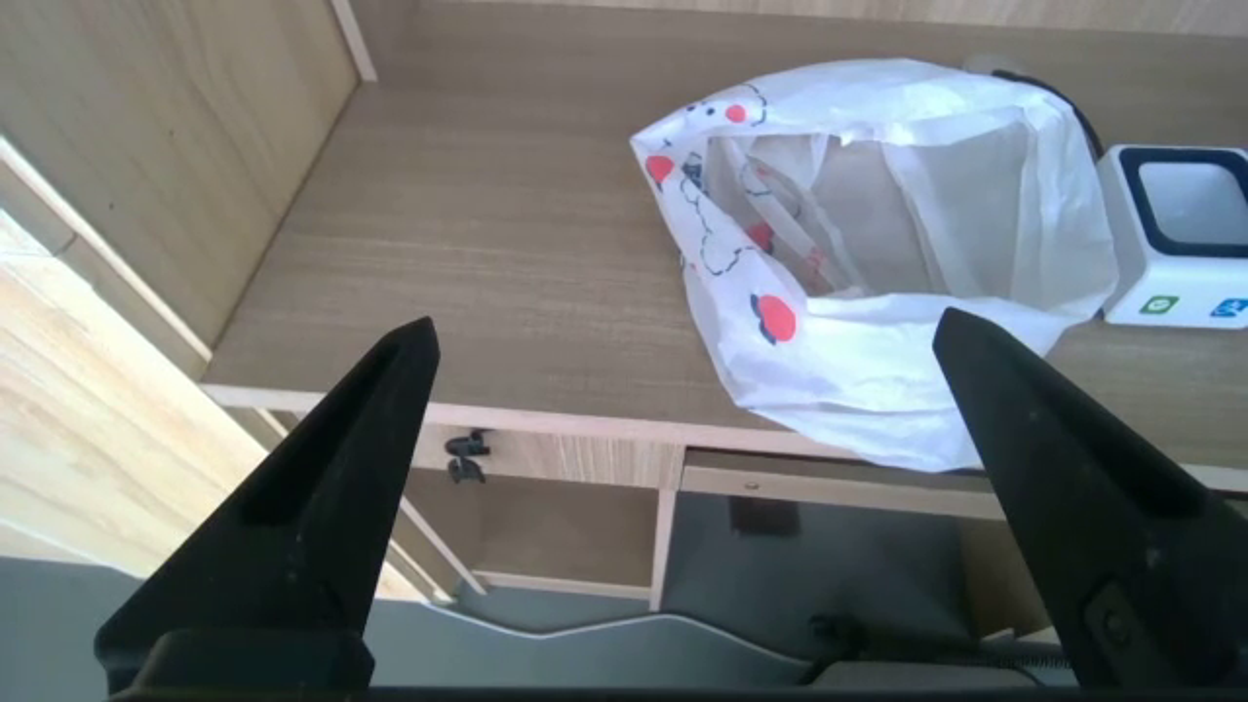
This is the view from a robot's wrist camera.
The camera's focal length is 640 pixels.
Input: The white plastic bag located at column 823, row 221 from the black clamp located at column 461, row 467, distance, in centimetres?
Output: 32.1 centimetres.
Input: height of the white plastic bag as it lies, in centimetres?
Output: 10.2 centimetres.
